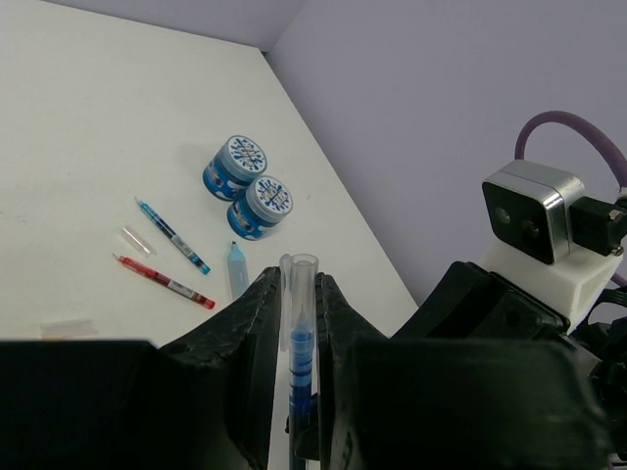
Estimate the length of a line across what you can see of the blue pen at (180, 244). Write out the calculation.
Actual size ≈ 12.2 cm
Edges: (135, 198), (208, 272)
Size in pixels = √((208 - 135)² + (272 - 198)²) = 104 px
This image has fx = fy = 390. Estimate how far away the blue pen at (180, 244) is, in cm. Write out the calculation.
Depth = focal length × actual size / size in pixels = 390 × 12.2 / 104 = 45.8 cm
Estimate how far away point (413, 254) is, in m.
0.77
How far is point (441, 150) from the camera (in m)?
0.69
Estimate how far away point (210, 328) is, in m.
0.09
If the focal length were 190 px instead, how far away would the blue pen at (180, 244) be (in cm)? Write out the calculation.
Depth = focal length × actual size / size in pixels = 190 × 12.2 / 104 = 22.3 cm
